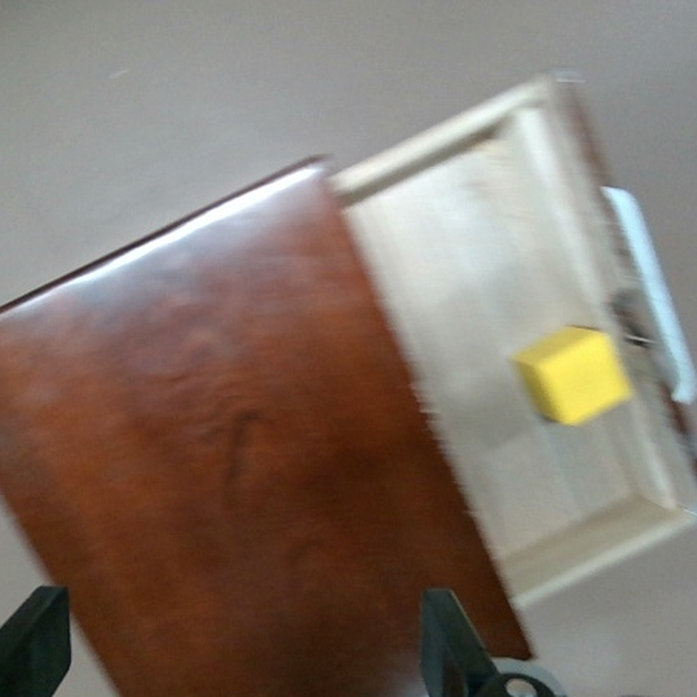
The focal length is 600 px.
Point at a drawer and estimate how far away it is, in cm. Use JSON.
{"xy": [489, 235], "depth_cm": 42.5}
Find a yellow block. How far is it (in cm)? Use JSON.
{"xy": [572, 370], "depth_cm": 40.3}
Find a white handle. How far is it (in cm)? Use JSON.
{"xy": [674, 350], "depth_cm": 38.5}
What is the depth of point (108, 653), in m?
0.376
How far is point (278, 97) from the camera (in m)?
0.516
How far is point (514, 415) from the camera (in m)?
0.448
